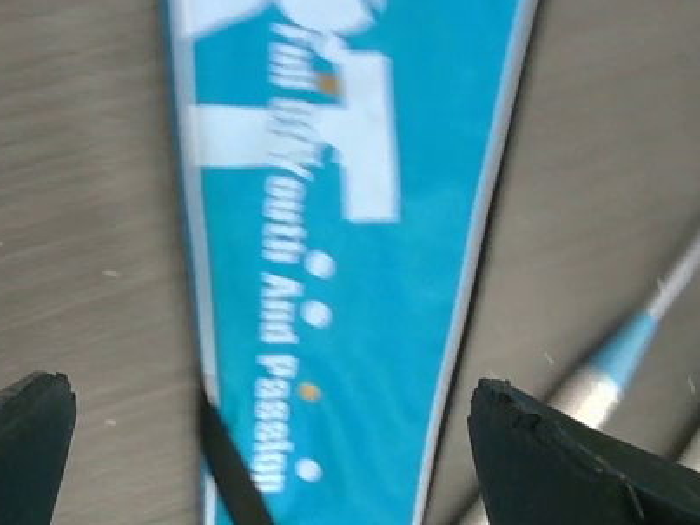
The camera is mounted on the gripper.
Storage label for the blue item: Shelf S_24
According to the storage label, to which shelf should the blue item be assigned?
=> Shelf S_24
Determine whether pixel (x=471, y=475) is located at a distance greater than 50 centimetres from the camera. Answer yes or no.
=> no
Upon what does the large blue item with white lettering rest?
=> A grey-brown surface
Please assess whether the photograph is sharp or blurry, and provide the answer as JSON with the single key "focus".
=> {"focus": "blurry"}
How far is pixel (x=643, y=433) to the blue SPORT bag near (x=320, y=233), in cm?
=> approx. 22.9 centimetres
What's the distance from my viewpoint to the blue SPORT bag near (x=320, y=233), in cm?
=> approx. 33.2 centimetres
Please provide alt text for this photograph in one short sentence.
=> A blue item with white lettering lies on a grey-brown surface beside a slender metallic object with a light blue band.
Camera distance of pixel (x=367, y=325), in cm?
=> approx. 34.0 centimetres
